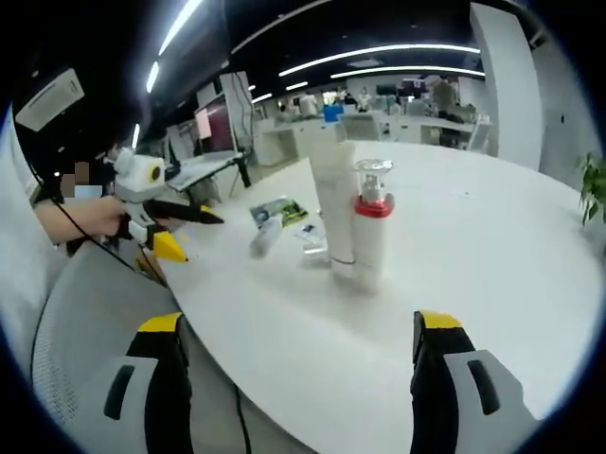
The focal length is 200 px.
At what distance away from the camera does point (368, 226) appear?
0.195 metres

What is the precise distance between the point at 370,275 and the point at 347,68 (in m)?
5.635

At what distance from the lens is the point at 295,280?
0.988 feet

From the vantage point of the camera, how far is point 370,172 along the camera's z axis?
0.174 meters

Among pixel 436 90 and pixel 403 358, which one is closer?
pixel 403 358

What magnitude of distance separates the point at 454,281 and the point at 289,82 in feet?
17.842

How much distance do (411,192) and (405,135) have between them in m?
1.966

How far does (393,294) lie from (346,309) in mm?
67

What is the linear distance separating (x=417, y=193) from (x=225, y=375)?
1.769 feet

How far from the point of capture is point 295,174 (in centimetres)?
75.1

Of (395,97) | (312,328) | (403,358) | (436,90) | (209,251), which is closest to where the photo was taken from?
(403,358)

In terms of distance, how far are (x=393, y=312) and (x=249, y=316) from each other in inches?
7.59

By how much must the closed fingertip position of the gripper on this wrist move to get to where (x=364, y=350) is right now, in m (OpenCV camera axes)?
(0.060, 0.080, 0.056)

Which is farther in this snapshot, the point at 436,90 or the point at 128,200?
the point at 436,90

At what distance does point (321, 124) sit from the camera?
2.639 metres

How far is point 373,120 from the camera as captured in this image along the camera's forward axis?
1.658 metres

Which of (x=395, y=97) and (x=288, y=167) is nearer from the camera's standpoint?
(x=288, y=167)

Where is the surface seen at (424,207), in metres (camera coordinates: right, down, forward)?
(0.278, -0.045, 0.385)

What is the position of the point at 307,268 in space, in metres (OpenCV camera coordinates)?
(0.012, 0.065, 0.319)

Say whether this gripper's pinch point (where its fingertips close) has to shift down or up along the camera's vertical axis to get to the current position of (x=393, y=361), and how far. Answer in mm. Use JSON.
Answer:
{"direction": "down", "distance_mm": 87}

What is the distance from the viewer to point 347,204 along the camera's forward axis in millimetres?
216

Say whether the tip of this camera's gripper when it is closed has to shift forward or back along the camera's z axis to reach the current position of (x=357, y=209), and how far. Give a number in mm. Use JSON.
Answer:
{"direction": "forward", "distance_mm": 70}

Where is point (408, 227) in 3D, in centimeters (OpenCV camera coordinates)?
(20.7, -0.1, 34.3)

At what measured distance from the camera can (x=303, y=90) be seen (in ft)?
13.930

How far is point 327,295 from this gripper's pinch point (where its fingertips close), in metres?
0.144

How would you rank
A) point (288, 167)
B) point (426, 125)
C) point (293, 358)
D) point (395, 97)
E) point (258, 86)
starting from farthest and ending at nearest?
point (258, 86), point (395, 97), point (426, 125), point (288, 167), point (293, 358)

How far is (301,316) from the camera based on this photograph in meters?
0.243
